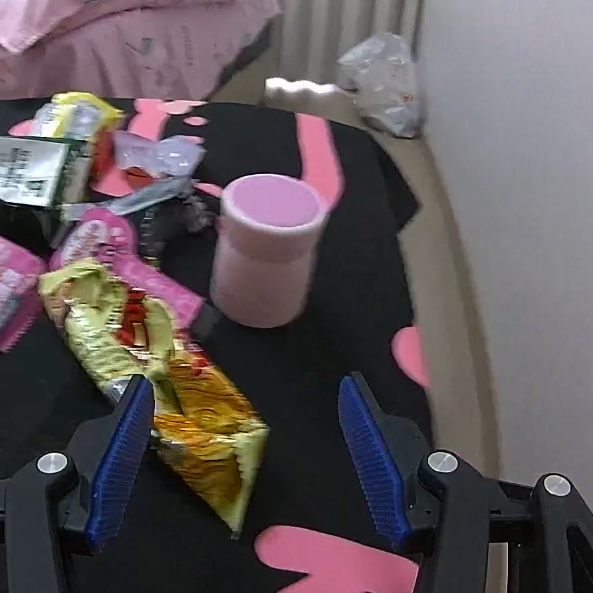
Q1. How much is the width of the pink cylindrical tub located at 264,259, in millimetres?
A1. approximately 50 millimetres

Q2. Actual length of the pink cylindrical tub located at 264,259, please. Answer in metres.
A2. approximately 0.081 metres

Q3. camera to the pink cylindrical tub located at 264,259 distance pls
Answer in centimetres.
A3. approximately 19.1 centimetres

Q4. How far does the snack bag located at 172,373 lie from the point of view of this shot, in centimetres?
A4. approximately 15.7 centimetres

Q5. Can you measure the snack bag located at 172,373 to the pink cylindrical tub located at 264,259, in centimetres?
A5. approximately 6.8 centimetres

